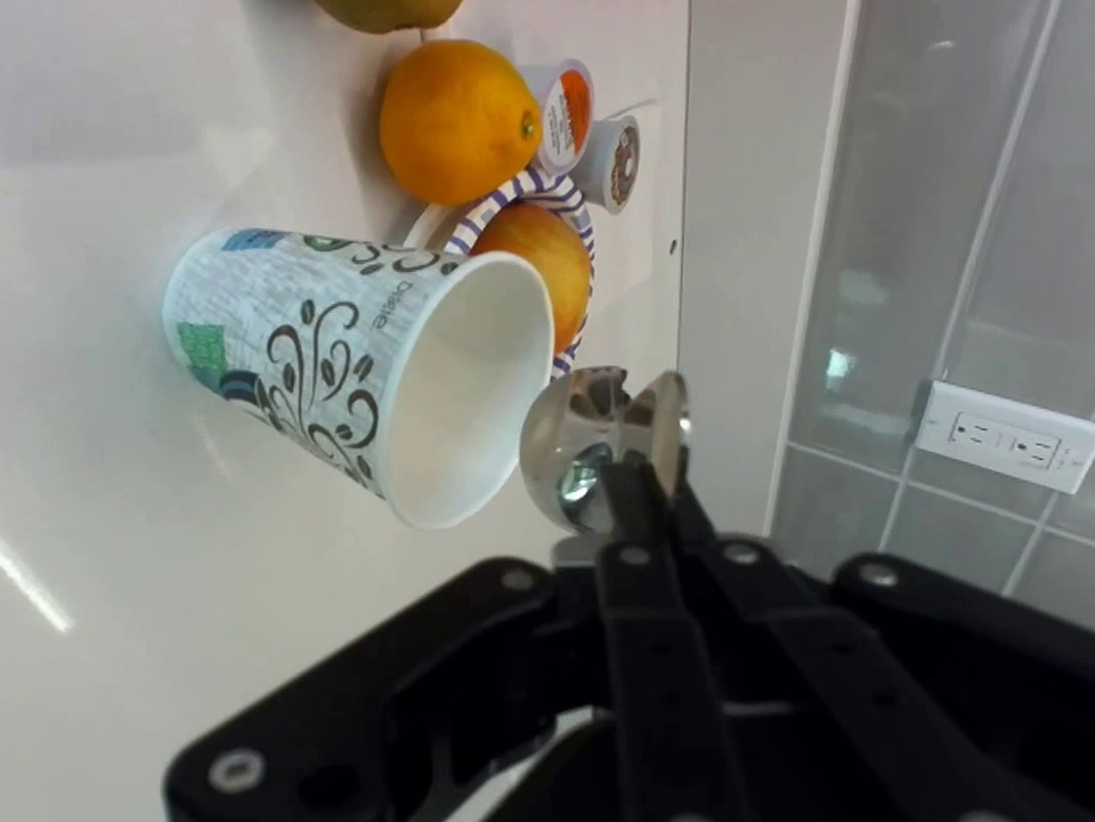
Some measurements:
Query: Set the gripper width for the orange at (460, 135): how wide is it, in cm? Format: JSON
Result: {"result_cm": 6}
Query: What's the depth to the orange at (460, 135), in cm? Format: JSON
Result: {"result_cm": 32}
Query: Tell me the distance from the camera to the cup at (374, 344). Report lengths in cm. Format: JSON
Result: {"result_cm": 22}
